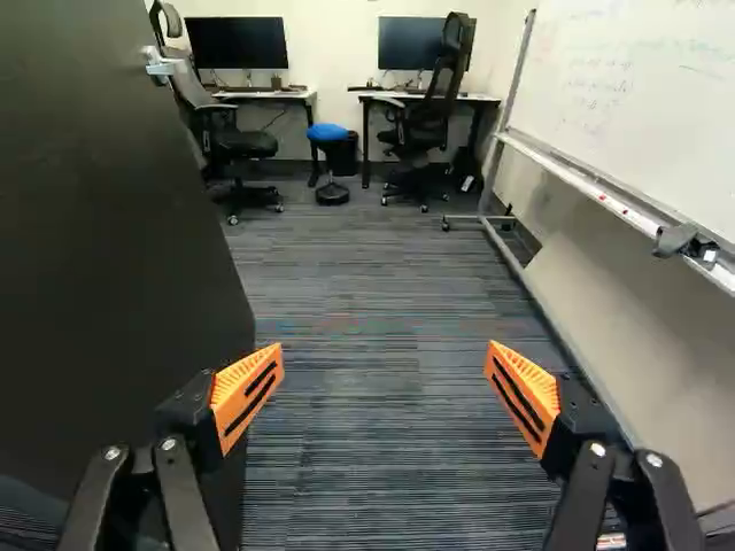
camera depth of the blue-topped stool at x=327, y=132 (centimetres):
206
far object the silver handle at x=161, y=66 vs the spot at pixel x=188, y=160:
spot at pixel x=188, y=160
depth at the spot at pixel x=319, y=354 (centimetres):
121
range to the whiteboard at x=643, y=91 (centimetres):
81
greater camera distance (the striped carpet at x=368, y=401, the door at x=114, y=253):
striped carpet
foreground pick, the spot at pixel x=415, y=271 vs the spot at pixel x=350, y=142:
spot at pixel x=415, y=271
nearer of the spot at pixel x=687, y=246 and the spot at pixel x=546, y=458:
spot at pixel x=546, y=458
